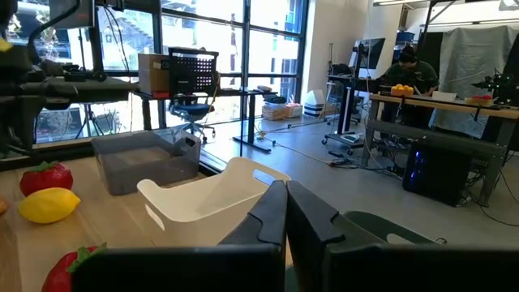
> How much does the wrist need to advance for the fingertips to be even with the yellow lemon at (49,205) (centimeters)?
About 22.5 cm, forward only.
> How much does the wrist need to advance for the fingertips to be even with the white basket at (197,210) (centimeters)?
About 28.2 cm, forward only.
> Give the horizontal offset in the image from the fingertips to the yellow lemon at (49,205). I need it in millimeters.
For the yellow lemon at (49,205): 321 mm left.
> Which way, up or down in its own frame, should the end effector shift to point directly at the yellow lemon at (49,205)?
Move down.
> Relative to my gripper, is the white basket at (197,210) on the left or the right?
left
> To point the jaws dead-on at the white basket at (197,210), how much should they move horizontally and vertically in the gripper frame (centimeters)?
Go 12.4 cm left and 20.0 cm down.
